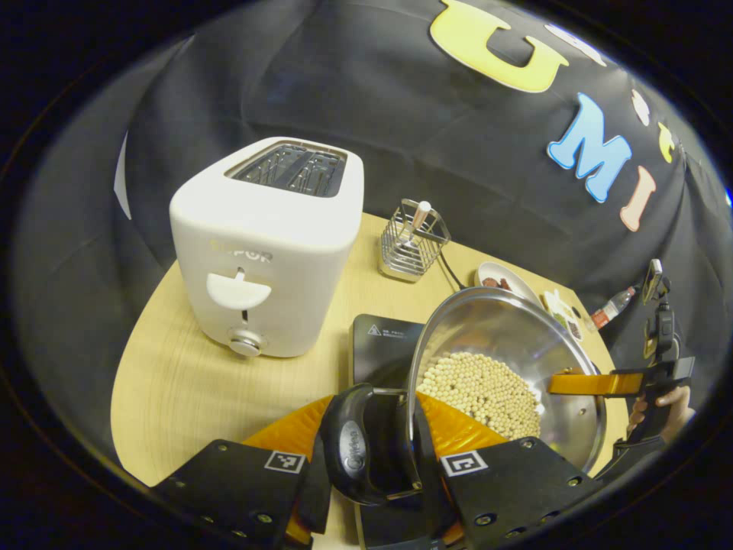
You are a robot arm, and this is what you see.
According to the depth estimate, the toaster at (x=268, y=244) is 4.9 inches from the camera.
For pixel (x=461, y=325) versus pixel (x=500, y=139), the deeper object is pixel (x=500, y=139).
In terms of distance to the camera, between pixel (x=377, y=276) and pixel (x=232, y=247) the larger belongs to pixel (x=377, y=276).
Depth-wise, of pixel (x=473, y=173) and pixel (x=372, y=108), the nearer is pixel (x=372, y=108).
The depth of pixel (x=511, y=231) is 23.8 inches.
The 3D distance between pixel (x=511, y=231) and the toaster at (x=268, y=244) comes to 26.9 inches.
